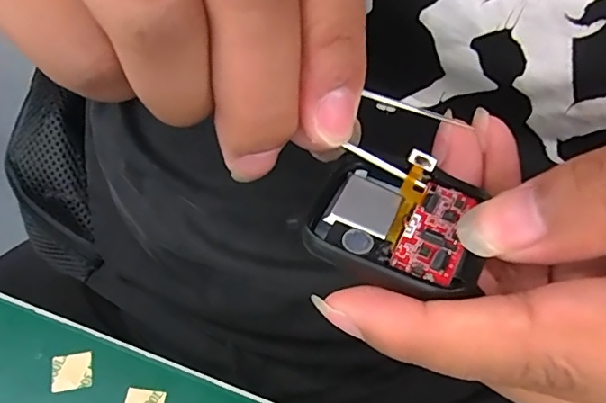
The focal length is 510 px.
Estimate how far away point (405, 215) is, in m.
0.123
